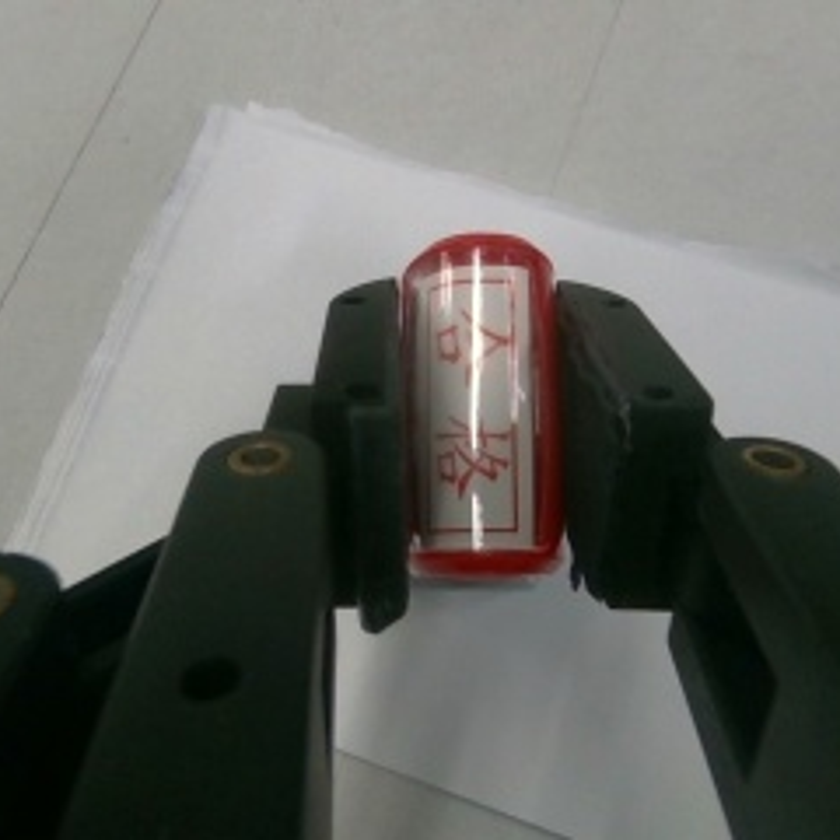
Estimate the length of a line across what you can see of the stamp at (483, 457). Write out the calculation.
Physical size: about 4.7 cm
Opposite edges: (475, 236), (488, 579)
Size in the image = sqrt((488 - 475)^2 + (579 - 236)^2) = 343 px
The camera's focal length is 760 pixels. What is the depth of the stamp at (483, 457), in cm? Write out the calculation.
Depth = focal length * physical size / size in the image = 760 * 4.7 / 343 = 10.4 cm
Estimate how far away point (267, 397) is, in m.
0.140
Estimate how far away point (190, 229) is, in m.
0.147
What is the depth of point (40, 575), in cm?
6.5
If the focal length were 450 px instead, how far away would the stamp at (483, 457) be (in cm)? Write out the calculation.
Depth = focal length * physical size / size in the image = 450 * 4.7 / 343 = 6.2 cm
